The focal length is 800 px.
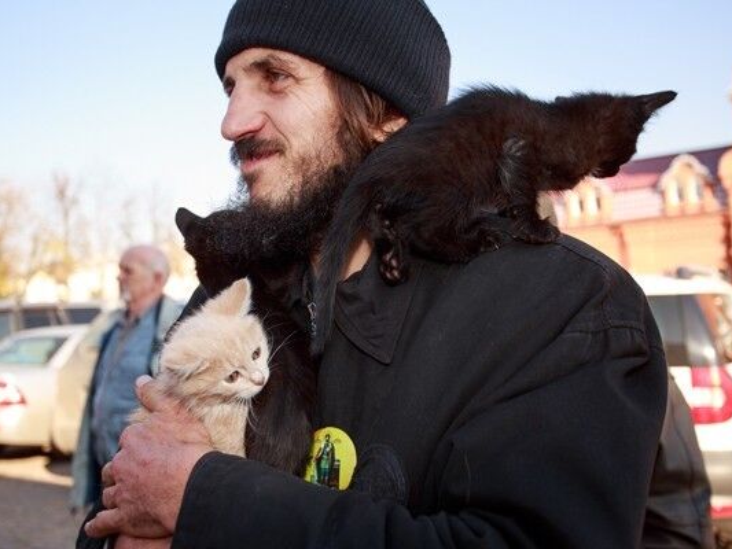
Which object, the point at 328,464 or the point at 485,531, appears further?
the point at 328,464

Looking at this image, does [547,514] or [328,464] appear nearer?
[547,514]

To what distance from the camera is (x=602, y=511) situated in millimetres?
1275

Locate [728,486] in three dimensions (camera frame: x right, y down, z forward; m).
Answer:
(2.48, 1.45, 5.45)

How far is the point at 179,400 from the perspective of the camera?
1.84 m

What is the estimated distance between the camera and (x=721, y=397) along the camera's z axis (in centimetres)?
564

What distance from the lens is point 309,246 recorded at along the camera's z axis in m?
2.08

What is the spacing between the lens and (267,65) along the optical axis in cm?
216

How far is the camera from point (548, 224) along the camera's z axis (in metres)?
1.79

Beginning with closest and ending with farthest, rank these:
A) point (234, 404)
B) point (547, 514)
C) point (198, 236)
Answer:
point (547, 514)
point (234, 404)
point (198, 236)

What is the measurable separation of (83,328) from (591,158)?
1023 centimetres

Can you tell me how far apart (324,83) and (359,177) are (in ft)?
1.44

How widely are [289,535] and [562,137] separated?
1.60 metres

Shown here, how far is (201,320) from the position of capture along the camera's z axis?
199 cm

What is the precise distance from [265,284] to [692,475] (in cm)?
117

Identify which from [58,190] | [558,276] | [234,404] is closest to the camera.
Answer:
[558,276]

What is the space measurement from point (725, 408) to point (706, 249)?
2595 cm

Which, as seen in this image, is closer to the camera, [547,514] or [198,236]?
[547,514]

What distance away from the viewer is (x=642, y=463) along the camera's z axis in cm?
134

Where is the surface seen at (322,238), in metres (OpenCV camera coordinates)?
(-0.11, -0.09, 2.07)

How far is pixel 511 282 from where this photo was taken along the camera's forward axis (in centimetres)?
153

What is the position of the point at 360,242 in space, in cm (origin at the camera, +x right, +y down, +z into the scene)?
(-1, -8, 190)

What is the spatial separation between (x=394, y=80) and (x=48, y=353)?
10.0m
